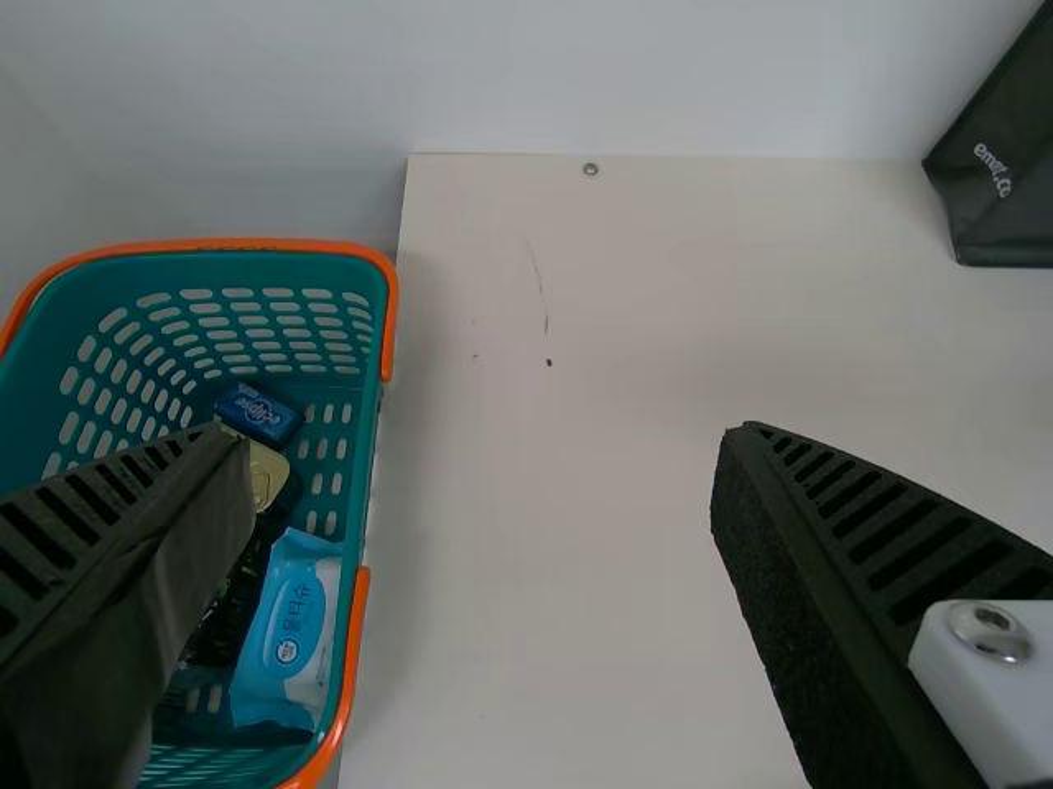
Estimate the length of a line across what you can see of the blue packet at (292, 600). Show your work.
Physical size ≈ 14.2 cm
Edges: (273, 720), (304, 533)
Size in the image = sqrt((304 - 273)^2 + (720 - 533)^2) = 190 px
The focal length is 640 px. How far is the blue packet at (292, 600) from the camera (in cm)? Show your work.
Depth = focal length * physical size / size in the image = 640 * 14.2 / 190 = 47.8 cm
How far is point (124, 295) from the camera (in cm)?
51.0
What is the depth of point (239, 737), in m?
0.49
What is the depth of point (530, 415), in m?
0.48
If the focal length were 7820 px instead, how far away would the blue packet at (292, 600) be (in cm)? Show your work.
Depth = focal length * physical size / size in the image = 7820 * 14.2 / 190 = 584.4 cm
